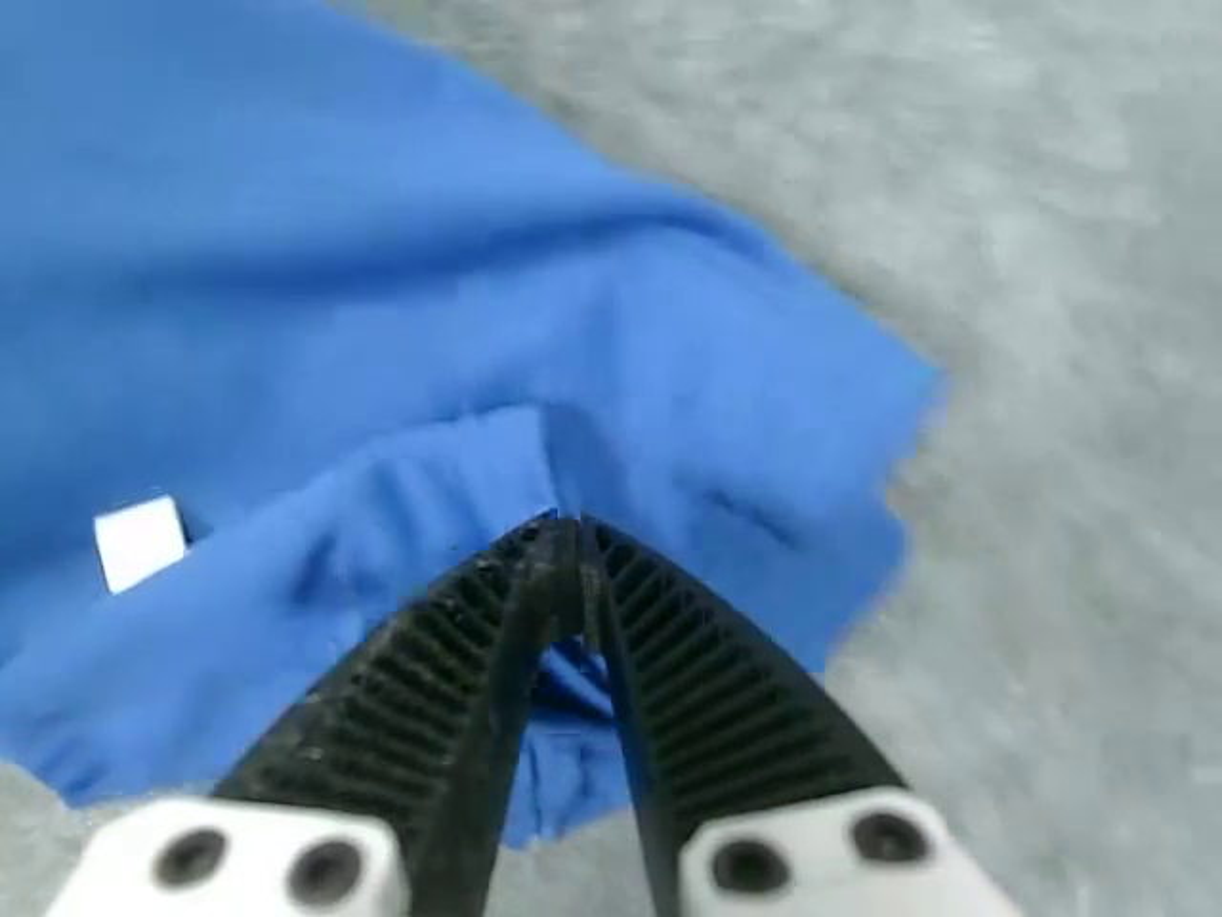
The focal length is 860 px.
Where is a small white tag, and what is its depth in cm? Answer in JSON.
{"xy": [140, 541], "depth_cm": 15.9}
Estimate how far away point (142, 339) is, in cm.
14.8
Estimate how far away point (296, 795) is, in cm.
8.2
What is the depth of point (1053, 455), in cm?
18.1
